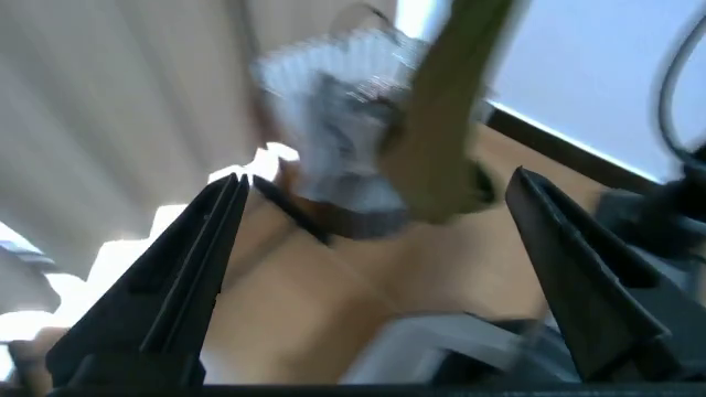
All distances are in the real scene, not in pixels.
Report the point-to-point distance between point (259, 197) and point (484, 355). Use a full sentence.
Taking depth into account, point (259, 197) and point (484, 355) are 0.798 m apart.
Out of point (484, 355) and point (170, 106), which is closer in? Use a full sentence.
From the camera's viewpoint, the closer of point (484, 355) and point (170, 106) is point (484, 355).
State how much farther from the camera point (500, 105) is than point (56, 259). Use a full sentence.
The difference in camera distance, point (500, 105) minus point (56, 259), is 0.486 m.
